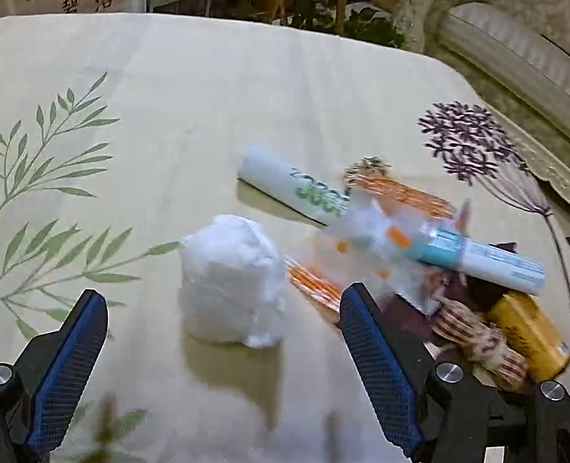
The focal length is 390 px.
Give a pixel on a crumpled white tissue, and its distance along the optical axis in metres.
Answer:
[231,287], 0.125 metres

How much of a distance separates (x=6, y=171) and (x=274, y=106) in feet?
0.551

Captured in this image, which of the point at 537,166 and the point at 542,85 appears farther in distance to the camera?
the point at 537,166

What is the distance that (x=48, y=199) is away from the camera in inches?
6.42

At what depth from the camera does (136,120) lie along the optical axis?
0.210 m

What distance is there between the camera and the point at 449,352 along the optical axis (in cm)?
16.4

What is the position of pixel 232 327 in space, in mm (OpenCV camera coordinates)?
(-18, 34, 134)

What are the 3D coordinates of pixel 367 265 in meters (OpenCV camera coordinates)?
(0.034, 0.014, 0.158)

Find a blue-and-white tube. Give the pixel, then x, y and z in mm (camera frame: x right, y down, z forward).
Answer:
(473, 256), at (88, 13, 166)

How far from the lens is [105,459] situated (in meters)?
0.107

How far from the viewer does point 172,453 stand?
0.379ft

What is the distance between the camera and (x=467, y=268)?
0.166 metres

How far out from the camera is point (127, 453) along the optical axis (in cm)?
11.1

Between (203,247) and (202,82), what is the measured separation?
0.545 feet

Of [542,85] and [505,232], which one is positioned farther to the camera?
[542,85]

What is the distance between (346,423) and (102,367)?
93mm

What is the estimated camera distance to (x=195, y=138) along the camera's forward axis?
21.1cm

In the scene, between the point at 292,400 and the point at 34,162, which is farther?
the point at 34,162

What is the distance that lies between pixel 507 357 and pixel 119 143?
0.225 meters

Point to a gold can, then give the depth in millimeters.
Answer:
(531, 332), 155 millimeters
